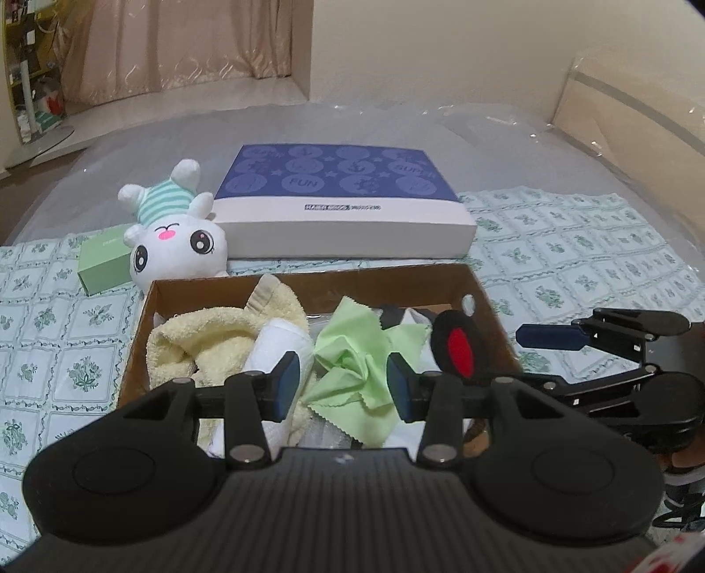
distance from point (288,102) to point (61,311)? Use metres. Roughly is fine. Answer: 1.00
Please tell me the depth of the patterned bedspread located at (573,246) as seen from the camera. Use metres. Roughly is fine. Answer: 0.49
